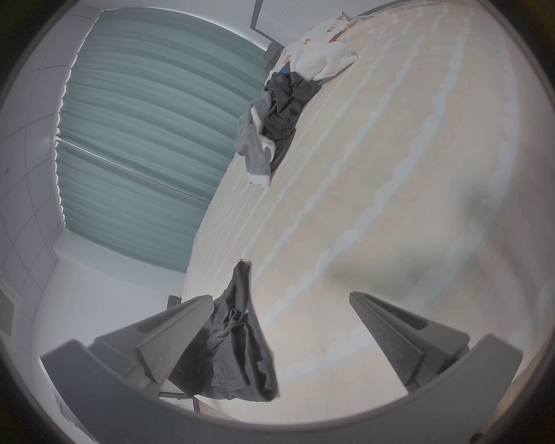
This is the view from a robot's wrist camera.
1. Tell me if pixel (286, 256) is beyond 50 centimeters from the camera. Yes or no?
No.
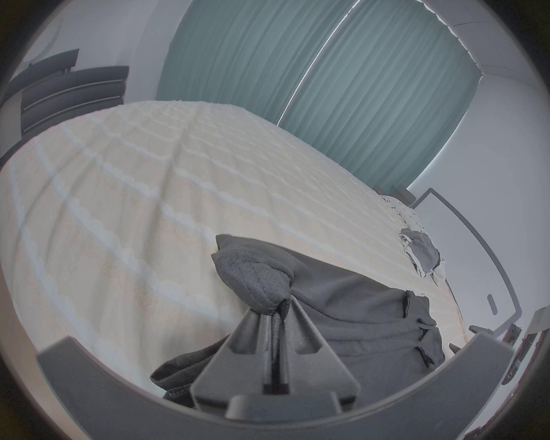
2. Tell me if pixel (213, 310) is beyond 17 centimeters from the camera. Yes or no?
No.
